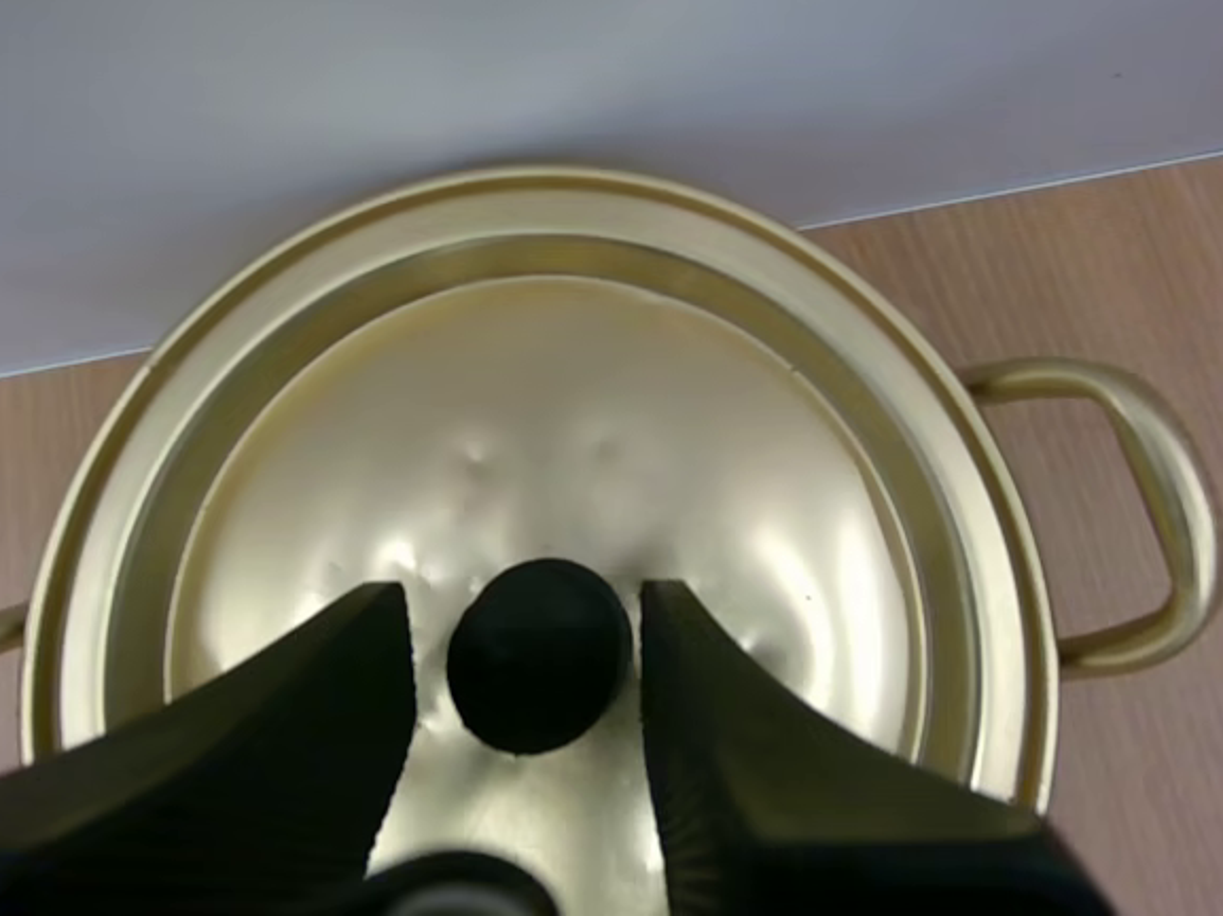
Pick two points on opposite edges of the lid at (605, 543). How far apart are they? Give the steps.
Real span ≈ 16.6 cm
Endpoints: (110, 421), (1050, 654)
Span in the image = √((1050 - 110)² + (654 - 421)²) = 968 px
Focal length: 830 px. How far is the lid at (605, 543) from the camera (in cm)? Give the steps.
Depth = focal length · real span / span in the image = 830 · 16.6 / 968 = 14.2 cm
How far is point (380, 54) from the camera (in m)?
0.119
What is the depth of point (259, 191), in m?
0.152
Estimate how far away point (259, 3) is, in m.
0.106
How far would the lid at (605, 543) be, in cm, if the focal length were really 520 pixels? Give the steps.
Depth = focal length · real span / span in the image = 520 · 16.6 / 968 = 8.9 cm
